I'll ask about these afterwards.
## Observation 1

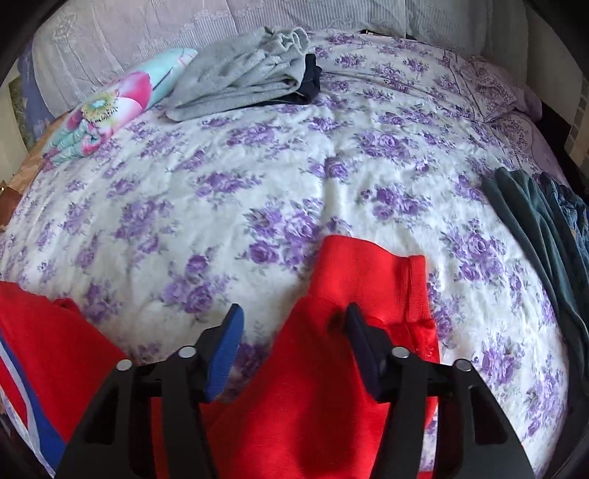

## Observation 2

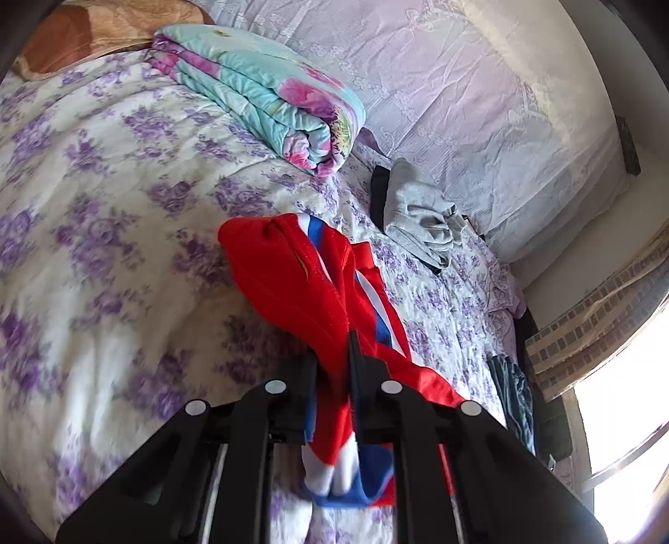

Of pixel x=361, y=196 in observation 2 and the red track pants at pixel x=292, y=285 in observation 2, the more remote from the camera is pixel x=361, y=196 in observation 2.
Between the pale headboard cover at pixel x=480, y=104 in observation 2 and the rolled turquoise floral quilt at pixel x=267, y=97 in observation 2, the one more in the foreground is the rolled turquoise floral quilt.
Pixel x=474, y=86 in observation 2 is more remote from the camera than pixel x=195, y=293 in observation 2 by 37.2 cm.
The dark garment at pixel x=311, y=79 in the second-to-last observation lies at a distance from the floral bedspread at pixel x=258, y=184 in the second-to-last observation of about 28.1 cm.
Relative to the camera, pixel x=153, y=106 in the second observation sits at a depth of 20.9 cm.
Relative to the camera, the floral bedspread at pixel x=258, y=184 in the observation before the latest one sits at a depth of 19.1 cm.
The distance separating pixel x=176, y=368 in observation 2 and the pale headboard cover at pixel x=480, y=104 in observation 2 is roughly 91.9 cm.
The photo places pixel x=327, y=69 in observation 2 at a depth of 56.2 cm.
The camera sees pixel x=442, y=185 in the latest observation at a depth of 74.8 cm.
